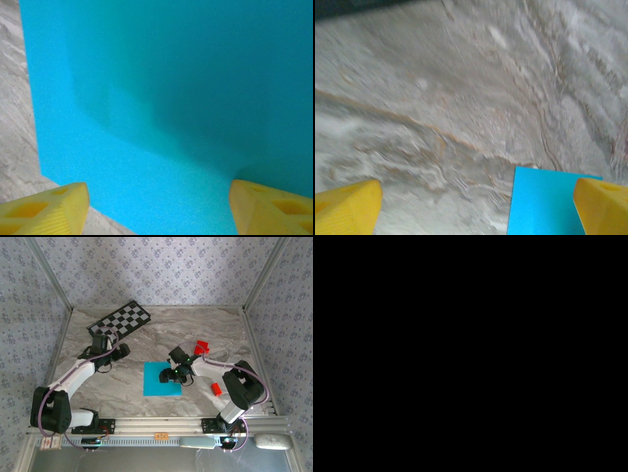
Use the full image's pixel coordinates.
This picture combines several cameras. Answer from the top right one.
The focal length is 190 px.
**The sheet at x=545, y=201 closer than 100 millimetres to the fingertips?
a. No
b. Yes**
a.

